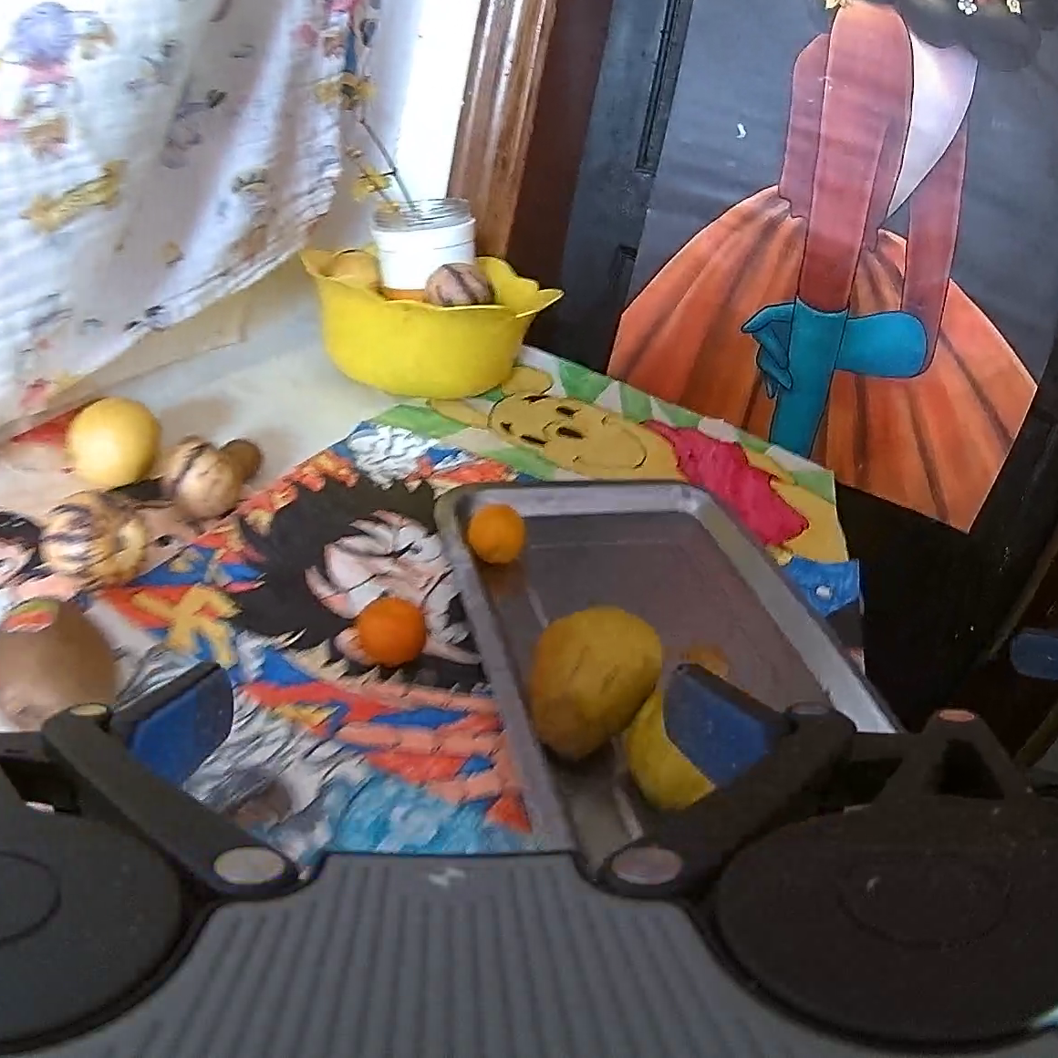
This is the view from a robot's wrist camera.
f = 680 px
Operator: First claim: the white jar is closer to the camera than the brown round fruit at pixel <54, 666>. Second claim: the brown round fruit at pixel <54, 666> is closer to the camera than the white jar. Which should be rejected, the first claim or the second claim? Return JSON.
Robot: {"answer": "the first claim"}
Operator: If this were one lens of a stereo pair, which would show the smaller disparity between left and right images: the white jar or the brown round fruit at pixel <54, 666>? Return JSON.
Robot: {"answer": "the white jar"}
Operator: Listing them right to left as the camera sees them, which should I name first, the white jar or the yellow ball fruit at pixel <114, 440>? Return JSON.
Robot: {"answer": "the white jar"}
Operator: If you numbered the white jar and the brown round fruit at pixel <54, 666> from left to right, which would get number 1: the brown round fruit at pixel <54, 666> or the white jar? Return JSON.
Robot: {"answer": "the brown round fruit"}
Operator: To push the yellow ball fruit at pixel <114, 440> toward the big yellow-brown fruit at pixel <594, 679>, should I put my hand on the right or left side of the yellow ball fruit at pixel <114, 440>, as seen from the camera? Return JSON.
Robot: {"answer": "left"}
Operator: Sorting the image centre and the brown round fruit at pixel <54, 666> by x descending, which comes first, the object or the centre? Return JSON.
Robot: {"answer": "the centre"}
